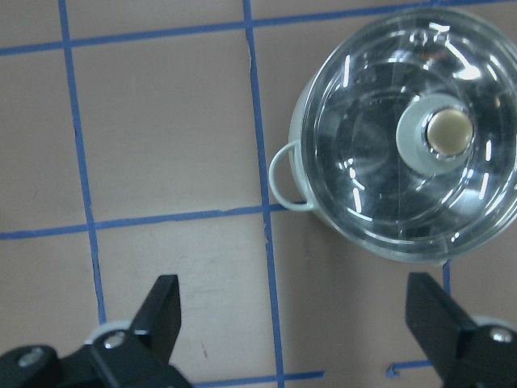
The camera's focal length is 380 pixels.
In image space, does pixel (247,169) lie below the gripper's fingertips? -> no
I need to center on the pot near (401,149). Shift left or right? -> right
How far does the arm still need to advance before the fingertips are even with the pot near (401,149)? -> 19.4cm
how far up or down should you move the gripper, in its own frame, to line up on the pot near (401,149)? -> 3.9cm up
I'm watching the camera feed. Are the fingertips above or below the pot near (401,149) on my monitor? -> below
